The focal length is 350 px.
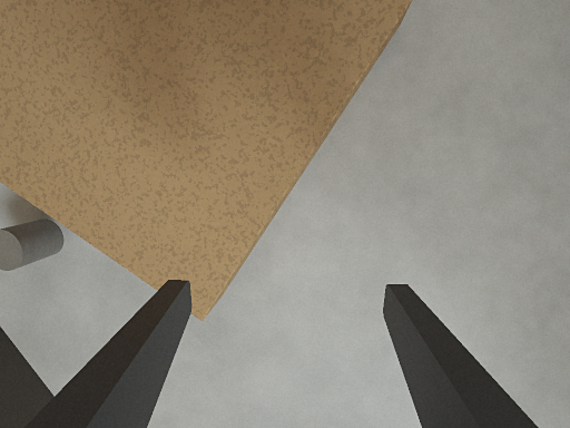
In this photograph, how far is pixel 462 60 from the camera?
0.210m

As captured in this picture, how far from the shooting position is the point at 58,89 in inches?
8.26

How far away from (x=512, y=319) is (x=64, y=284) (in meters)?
0.333

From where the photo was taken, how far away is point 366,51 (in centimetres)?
18.0

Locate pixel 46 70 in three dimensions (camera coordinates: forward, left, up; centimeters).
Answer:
(20.9, 14.2, 8.5)

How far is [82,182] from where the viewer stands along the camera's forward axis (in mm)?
218

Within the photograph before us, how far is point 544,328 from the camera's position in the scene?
0.231 metres

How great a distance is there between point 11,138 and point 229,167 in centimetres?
14.2

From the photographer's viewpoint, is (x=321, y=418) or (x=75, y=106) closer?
(x=75, y=106)

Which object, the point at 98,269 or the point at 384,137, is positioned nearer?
the point at 384,137

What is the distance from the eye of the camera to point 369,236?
0.238 meters

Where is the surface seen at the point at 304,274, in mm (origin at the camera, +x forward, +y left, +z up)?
(250, -14, -43)

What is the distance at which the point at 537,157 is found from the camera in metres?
0.213

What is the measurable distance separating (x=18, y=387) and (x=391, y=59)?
1.575 meters

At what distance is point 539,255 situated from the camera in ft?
0.732

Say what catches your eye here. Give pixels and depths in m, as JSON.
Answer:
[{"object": "cylinder", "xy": [29, 243], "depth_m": 0.245}, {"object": "box", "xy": [176, 119], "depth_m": 0.202}]

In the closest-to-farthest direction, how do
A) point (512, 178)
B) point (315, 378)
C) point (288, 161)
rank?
point (288, 161), point (512, 178), point (315, 378)

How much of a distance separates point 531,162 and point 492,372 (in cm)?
14.3
